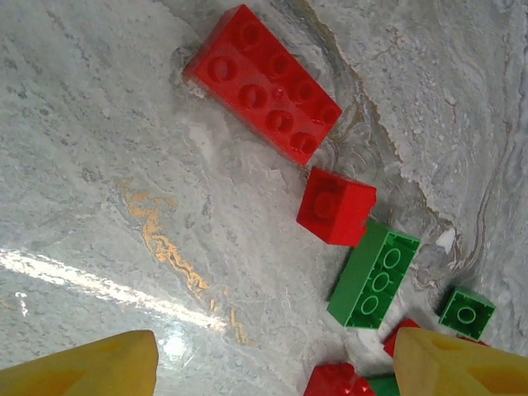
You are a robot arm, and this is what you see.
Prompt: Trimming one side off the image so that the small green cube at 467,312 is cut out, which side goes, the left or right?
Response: Right

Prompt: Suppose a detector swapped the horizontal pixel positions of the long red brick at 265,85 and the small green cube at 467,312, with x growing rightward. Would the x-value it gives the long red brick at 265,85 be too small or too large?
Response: Too large

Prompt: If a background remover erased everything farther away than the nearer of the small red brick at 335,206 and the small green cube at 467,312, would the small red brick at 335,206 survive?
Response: Yes

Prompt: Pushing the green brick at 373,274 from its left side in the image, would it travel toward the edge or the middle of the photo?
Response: The edge

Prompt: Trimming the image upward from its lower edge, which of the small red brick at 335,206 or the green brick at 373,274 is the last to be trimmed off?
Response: The small red brick

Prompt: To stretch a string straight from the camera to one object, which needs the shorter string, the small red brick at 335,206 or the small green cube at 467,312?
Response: The small red brick

